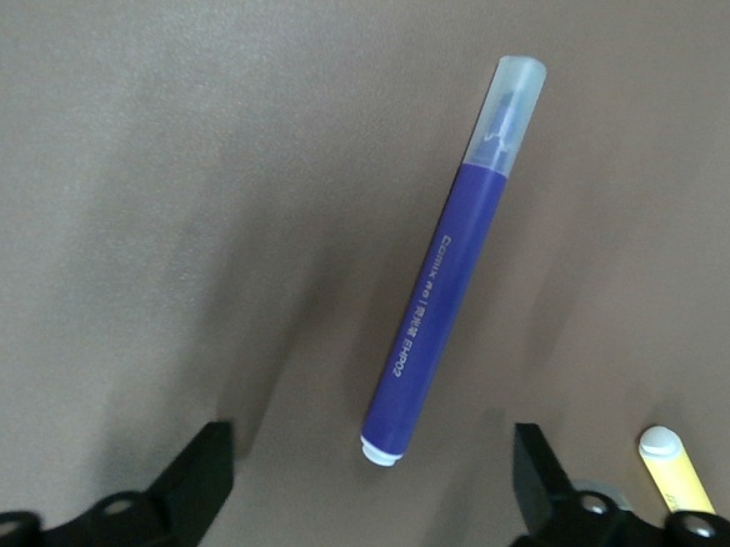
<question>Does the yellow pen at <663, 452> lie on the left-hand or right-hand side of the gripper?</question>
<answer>Right.</answer>
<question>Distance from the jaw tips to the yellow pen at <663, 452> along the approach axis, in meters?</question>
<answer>Approx. 0.015 m.</answer>
